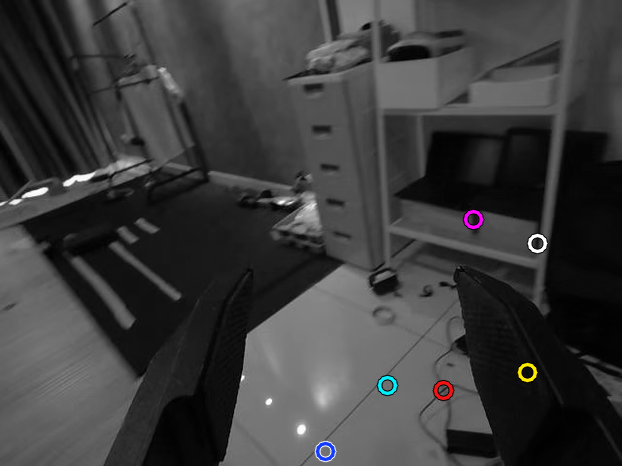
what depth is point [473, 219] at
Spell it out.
One hundred twenty-six centimetres
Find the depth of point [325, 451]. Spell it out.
Ninety-four centimetres
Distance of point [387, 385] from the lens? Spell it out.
One hundred seven centimetres
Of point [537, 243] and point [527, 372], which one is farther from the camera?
Point [537, 243]
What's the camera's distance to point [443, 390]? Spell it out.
One hundred three centimetres
